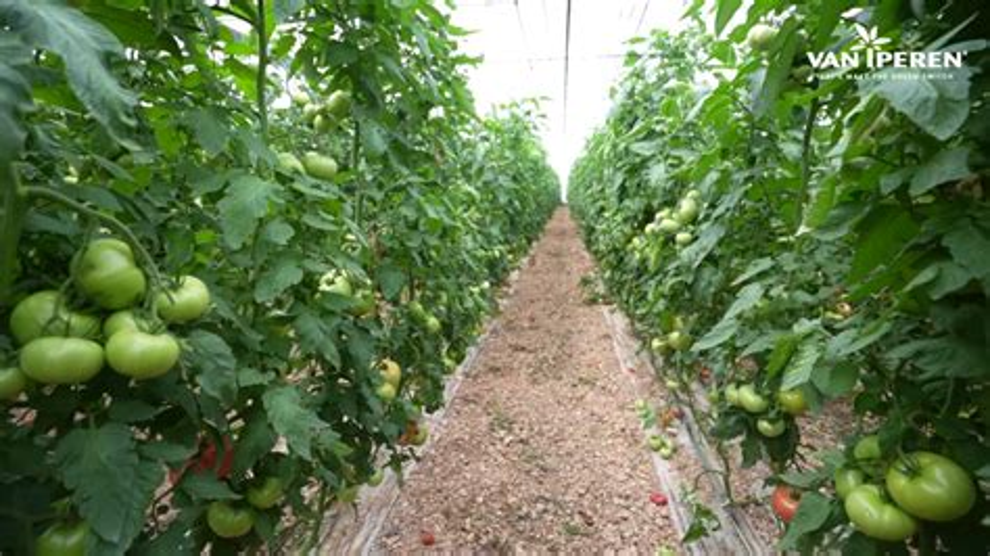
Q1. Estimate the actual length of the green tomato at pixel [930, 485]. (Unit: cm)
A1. 8.2

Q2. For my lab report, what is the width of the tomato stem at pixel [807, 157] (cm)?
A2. 1.1

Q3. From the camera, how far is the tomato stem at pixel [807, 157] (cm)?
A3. 87.9

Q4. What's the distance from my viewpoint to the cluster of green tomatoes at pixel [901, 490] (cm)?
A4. 61.7

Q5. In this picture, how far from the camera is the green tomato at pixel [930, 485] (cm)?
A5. 60.3

